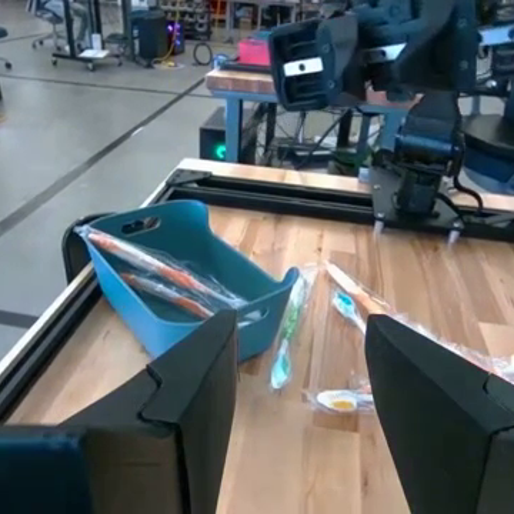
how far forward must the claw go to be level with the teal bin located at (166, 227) 0.412m.
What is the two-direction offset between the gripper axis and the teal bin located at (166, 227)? Move 0.122m left and 0.089m down.
